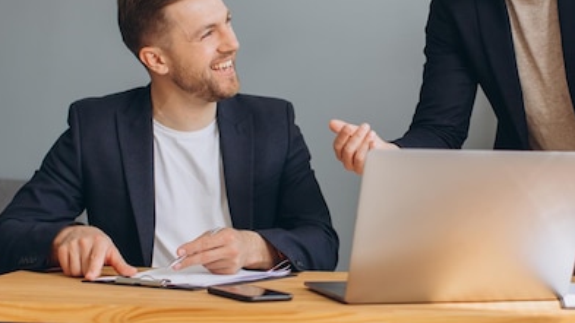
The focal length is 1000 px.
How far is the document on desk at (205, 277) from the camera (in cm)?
150.5
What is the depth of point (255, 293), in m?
1.308
